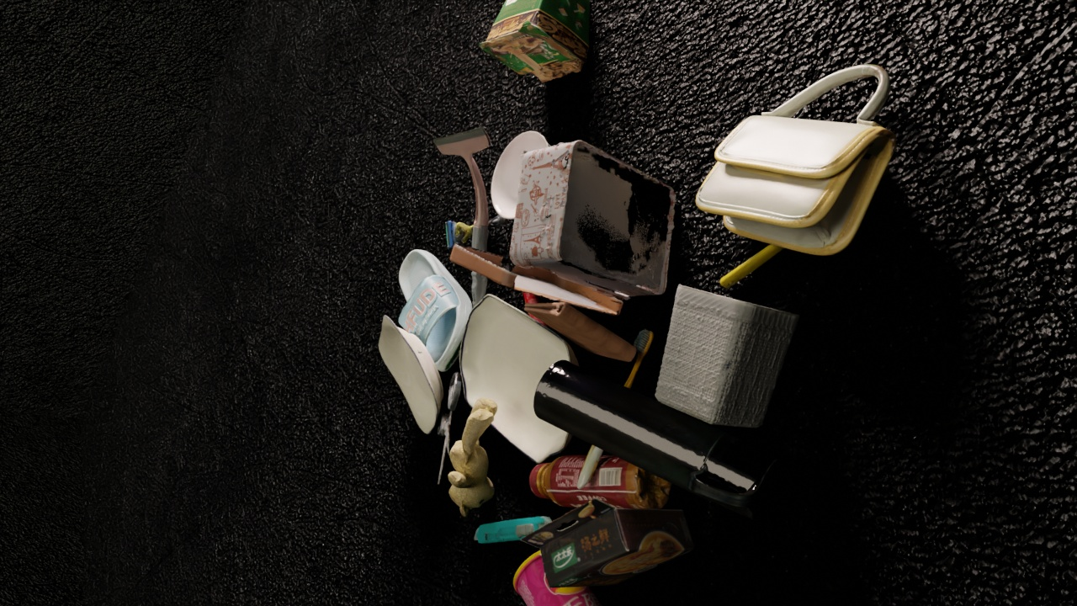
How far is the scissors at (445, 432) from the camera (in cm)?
104.5
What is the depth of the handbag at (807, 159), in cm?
71.9
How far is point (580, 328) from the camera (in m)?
0.851
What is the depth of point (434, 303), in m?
1.129
